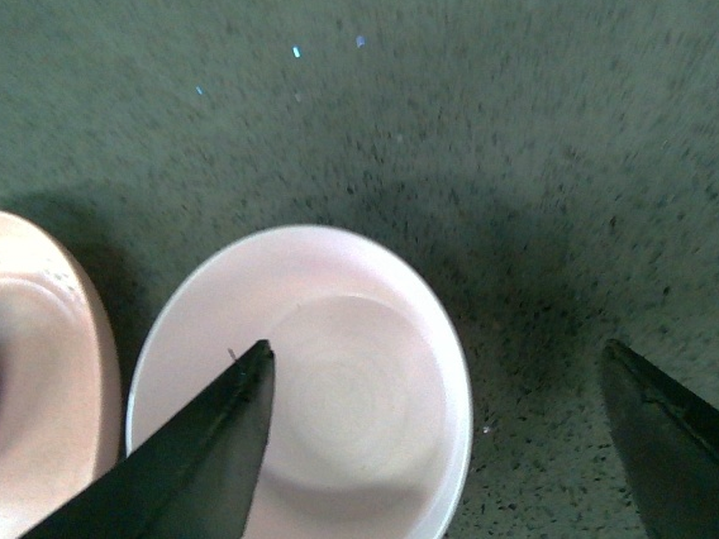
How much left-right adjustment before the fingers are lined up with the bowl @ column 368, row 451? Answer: About 1.7 cm to the left.
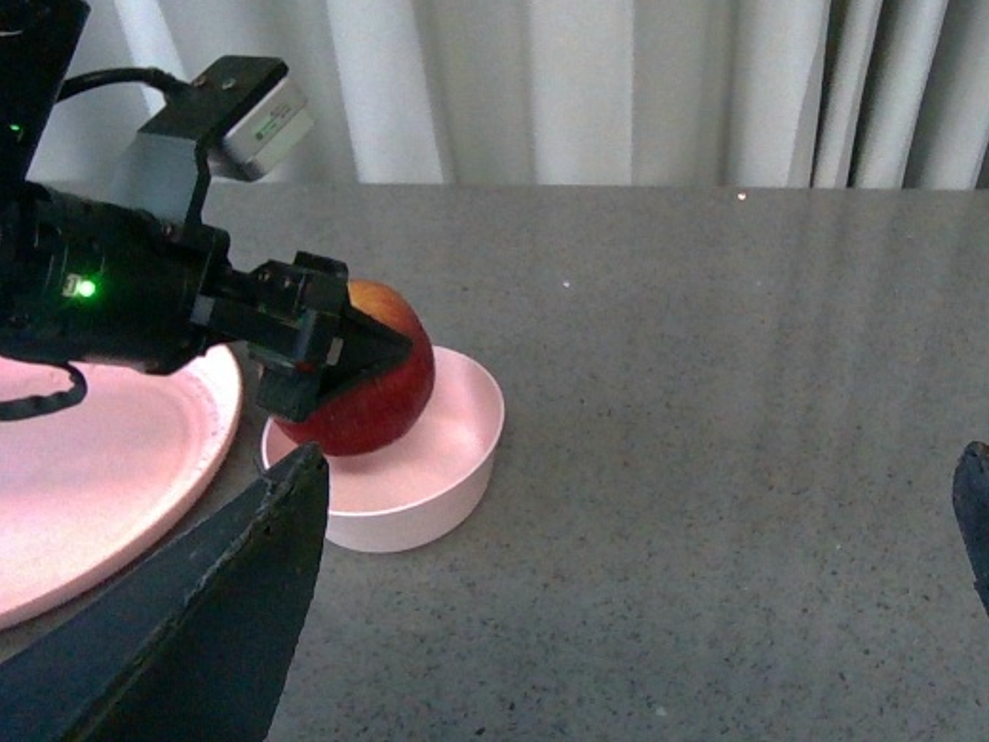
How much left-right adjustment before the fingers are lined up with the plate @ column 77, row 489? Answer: About 27.7 cm to the left.
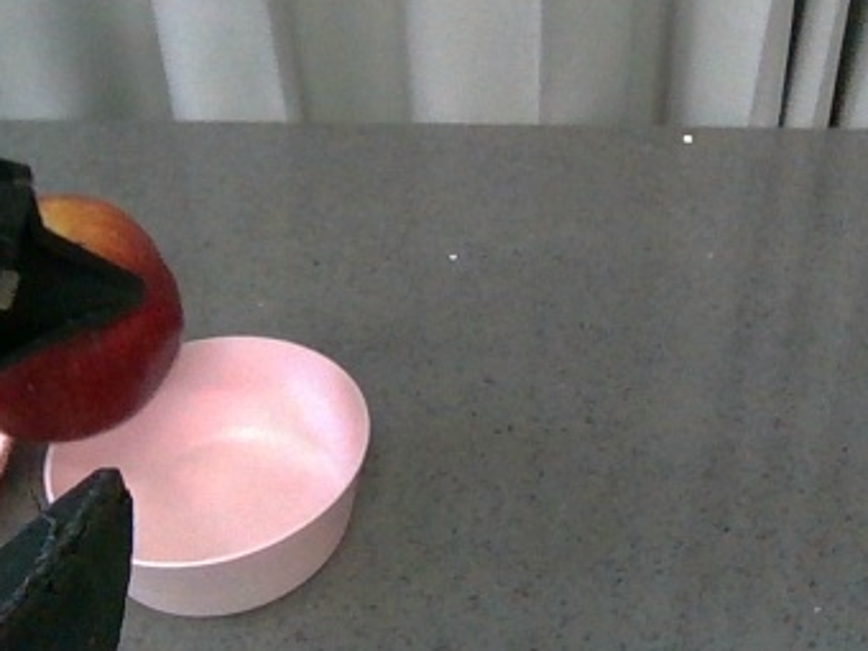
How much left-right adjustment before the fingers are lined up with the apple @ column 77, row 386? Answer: About 14.2 cm to the left.
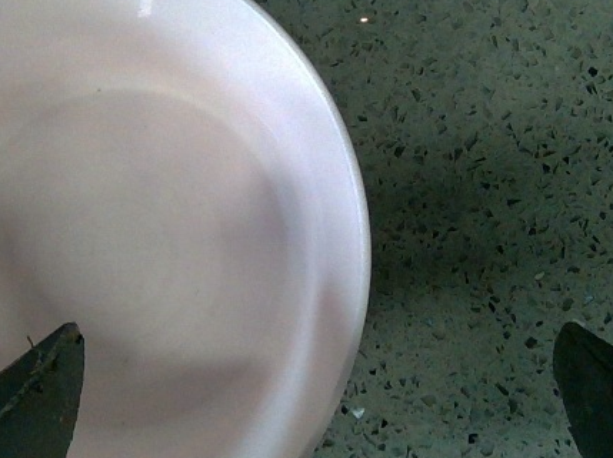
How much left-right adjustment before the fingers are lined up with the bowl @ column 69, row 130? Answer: About 5.9 cm to the left.
